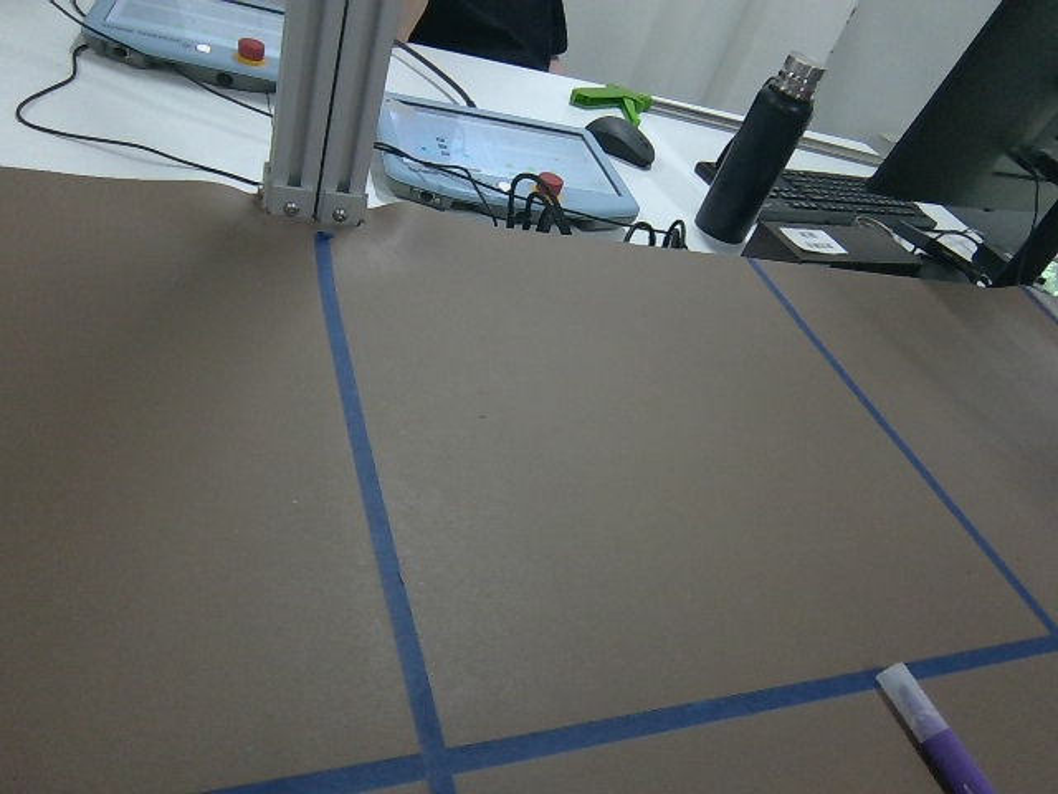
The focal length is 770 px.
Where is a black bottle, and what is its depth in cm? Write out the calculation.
Position in the image: (754, 157)
Endpoints: (736, 134), (786, 162)
Apparent span = √((786 − 736)² + (162 − 134)²) = 57 px
Real span ≈ 6.9 cm
Distance from the camera = focal length × real span ÷ apparent span = 770 × 6.9 ÷ 57 = 93.2 cm
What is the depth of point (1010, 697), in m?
0.414
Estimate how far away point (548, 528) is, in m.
0.398
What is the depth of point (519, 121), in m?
0.987
